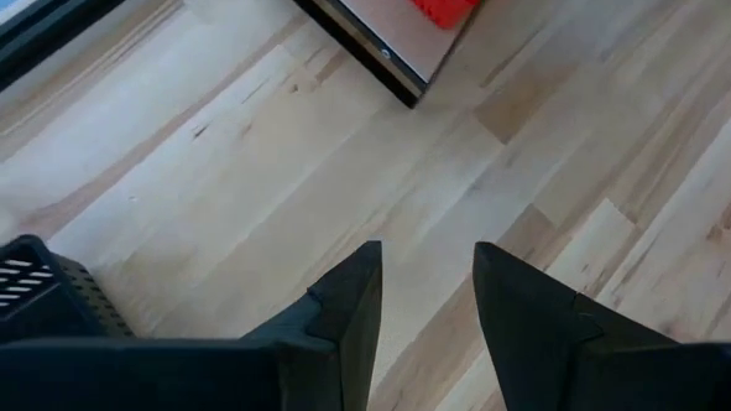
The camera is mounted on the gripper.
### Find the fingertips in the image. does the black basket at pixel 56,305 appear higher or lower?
lower

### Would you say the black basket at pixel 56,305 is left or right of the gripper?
left

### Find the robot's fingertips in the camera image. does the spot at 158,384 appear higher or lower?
lower

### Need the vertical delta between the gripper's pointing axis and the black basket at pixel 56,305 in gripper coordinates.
99mm down

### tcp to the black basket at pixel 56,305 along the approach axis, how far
116mm

